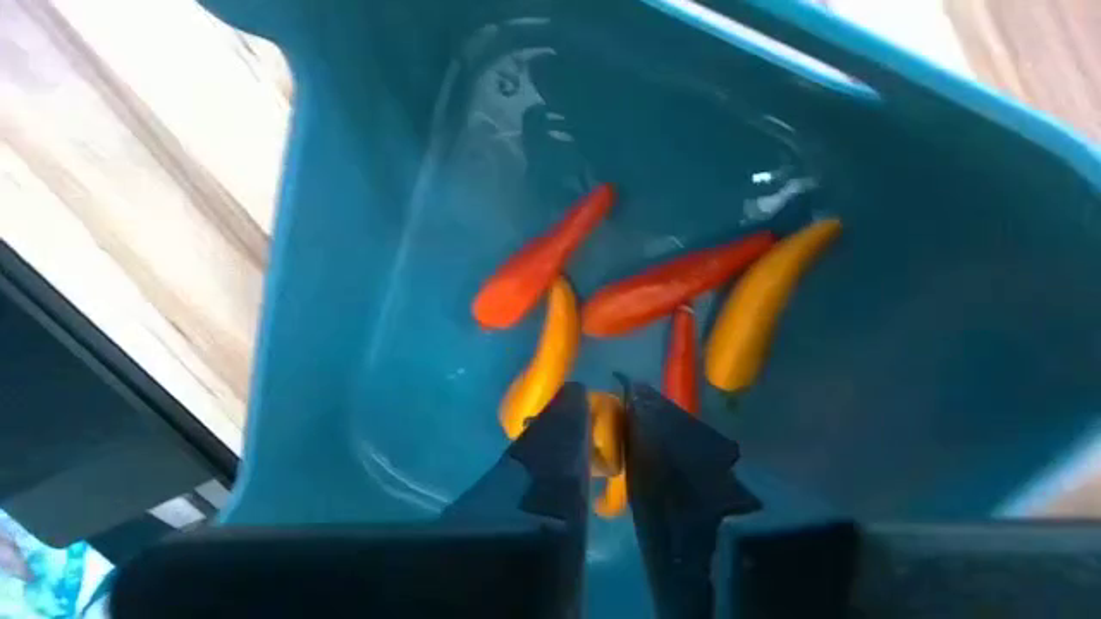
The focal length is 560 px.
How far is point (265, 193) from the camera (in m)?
0.18
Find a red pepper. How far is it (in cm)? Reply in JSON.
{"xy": [510, 293], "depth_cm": 16.3}
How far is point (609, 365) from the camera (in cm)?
17.2
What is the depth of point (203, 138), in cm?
17.2
